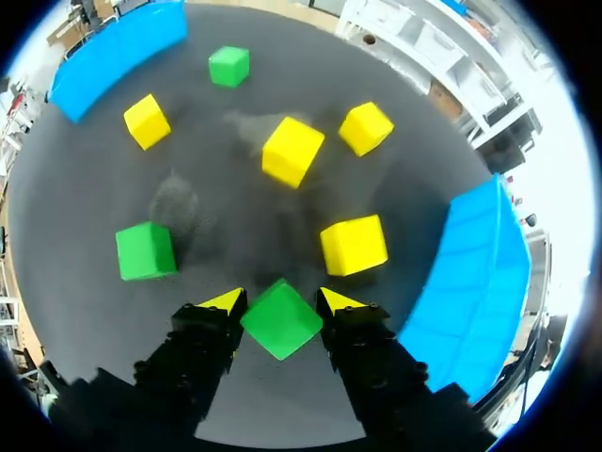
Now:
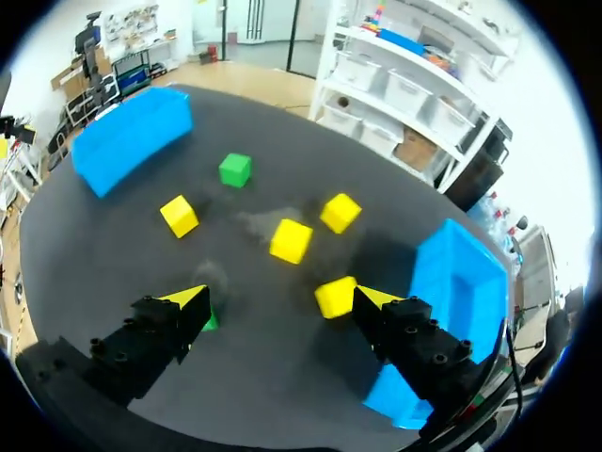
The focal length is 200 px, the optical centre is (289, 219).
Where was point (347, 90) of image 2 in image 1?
[375, 30]
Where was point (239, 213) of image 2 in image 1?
[225, 114]
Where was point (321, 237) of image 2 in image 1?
[335, 157]
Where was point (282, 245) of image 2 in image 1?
[278, 153]
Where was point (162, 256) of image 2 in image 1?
[122, 175]
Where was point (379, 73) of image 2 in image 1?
[413, 21]
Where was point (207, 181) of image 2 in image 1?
[192, 82]
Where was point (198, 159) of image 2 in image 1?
[187, 62]
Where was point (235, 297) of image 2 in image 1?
[203, 228]
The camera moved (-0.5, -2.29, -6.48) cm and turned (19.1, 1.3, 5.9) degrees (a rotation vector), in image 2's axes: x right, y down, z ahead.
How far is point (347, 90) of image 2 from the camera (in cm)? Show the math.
In image 1: (375, 30)
Lens distortion: too large to triangulate
Depth by eye: about 102.8 cm
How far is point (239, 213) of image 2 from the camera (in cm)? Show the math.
In image 1: (225, 114)
Lens distortion: too large to triangulate
Depth by eye: about 23.1 cm
